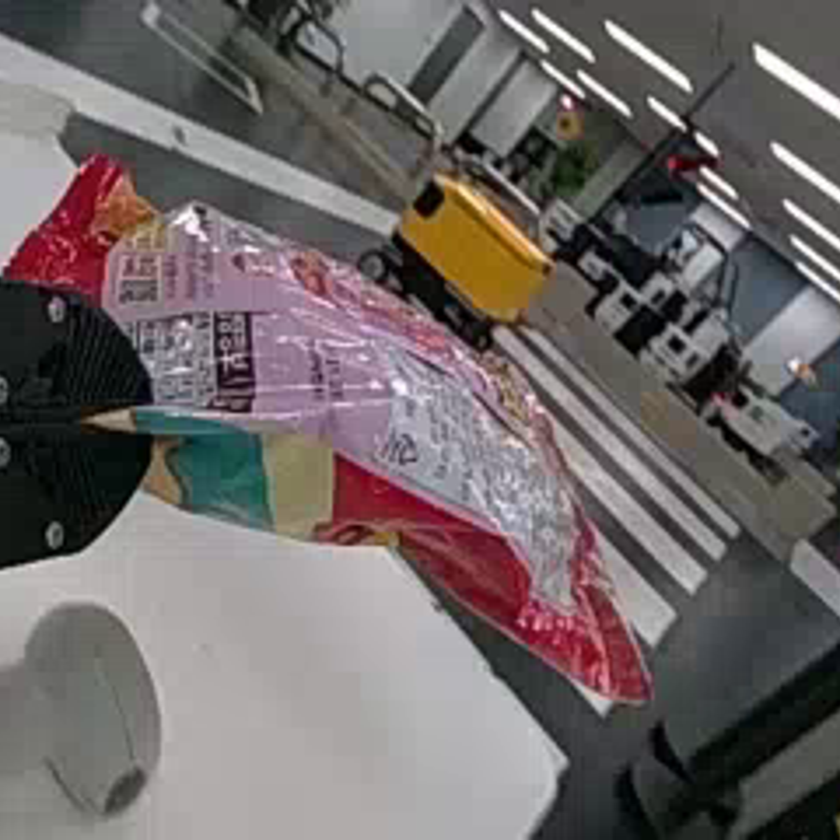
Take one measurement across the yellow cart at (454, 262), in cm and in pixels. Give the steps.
True span ~ 79.0 cm
Edges: (404, 216), (517, 320)
Apparent span = sqrt((517 - 404)**2 + (320 - 216)**2) = 154 px
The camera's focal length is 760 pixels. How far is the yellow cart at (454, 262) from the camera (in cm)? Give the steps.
Distance = focal length * true span / apparent span = 760 * 79.0 / 154 = 389.9 cm
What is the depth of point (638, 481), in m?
4.704
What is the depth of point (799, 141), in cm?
670.7
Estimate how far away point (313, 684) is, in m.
0.425
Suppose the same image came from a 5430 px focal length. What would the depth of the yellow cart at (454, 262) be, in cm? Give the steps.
Distance = focal length * true span / apparent span = 5430 * 79.0 / 154 = 2785.5 cm
